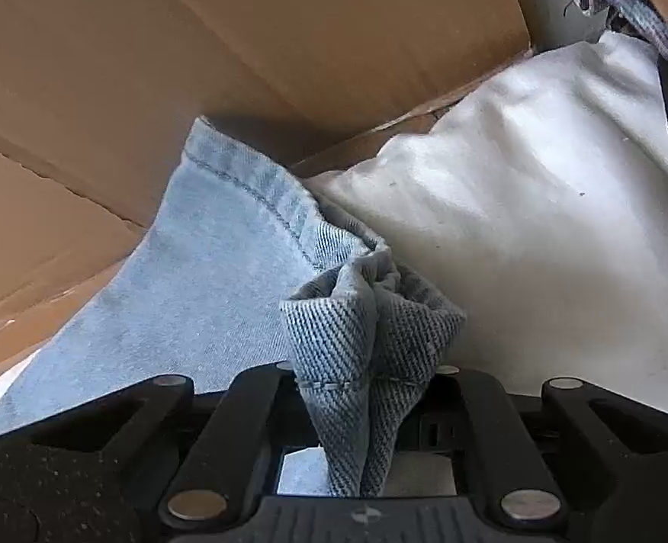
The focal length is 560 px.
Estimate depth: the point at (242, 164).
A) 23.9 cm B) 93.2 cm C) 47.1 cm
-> A
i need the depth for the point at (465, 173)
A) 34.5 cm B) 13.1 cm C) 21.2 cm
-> C
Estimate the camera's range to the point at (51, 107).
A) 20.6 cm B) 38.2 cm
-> A
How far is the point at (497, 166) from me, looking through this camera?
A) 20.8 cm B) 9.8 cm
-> A
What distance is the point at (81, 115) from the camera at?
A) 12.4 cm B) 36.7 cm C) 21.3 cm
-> C
